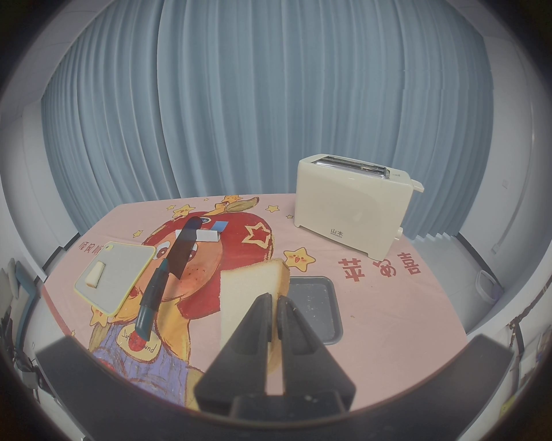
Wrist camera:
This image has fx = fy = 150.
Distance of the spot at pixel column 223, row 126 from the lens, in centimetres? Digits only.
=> 80.4
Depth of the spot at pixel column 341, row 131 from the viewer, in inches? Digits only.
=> 32.3
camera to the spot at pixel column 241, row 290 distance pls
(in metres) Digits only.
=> 0.103
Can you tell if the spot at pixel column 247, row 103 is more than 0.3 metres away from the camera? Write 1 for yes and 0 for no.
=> 1
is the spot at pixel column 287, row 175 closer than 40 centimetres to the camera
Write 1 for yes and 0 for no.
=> 0
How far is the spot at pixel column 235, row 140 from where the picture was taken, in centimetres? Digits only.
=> 86.2
